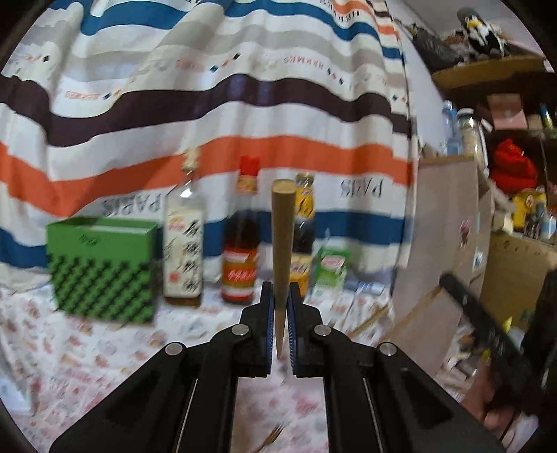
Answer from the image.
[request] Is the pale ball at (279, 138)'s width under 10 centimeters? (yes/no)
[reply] Can't see any pale ball.
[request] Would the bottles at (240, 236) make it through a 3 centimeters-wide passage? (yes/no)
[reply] No.
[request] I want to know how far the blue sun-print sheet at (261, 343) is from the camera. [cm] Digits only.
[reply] Not in view.
